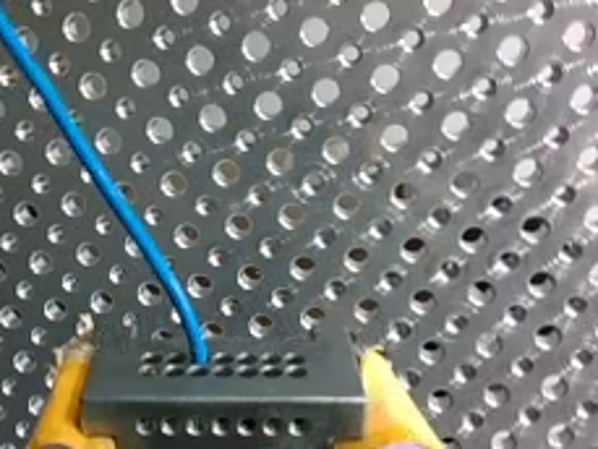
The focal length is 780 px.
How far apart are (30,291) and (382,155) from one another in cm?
14.7

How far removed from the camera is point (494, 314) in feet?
0.95

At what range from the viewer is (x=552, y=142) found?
275 mm

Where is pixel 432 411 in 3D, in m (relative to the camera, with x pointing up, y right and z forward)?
(-0.071, 0.050, 0.302)

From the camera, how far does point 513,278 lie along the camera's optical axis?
286mm

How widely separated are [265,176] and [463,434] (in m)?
0.12

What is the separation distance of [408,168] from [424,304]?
5.2 cm

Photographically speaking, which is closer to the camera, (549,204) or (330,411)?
(330,411)

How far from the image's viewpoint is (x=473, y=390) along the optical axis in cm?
29.9

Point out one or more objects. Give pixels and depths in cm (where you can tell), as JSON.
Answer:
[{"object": "connector", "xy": [223, 408], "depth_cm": 11.1}, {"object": "cable", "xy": [84, 160]}]

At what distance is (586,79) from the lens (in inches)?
10.53

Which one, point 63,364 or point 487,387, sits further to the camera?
point 487,387

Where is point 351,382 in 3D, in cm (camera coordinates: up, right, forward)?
(-2.3, 0.8, 11.5)

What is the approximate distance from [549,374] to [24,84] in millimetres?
217

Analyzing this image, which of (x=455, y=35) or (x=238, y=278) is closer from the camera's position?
(x=455, y=35)

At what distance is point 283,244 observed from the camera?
28.9 centimetres

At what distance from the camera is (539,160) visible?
0.28 m

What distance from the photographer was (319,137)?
27.8 centimetres
